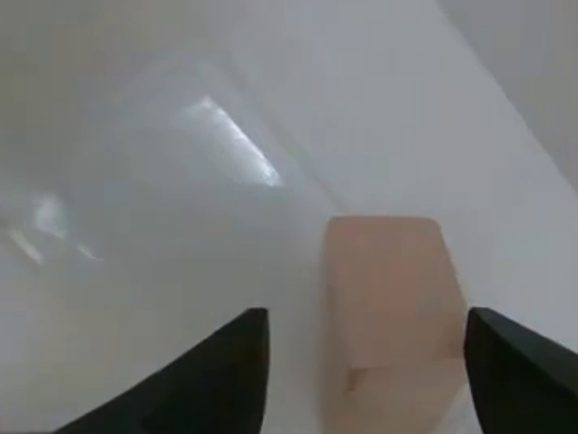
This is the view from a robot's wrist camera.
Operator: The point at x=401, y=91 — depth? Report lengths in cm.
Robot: It's 14.6 centimeters away.
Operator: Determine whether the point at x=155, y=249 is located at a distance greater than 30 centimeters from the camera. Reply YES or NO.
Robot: NO
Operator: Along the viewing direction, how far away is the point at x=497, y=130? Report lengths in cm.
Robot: I'd say 14.9 centimeters.
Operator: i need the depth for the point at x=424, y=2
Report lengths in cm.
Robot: Maybe 14.8 centimeters.
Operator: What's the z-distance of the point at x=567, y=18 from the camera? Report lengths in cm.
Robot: About 15.4 centimeters from the camera.
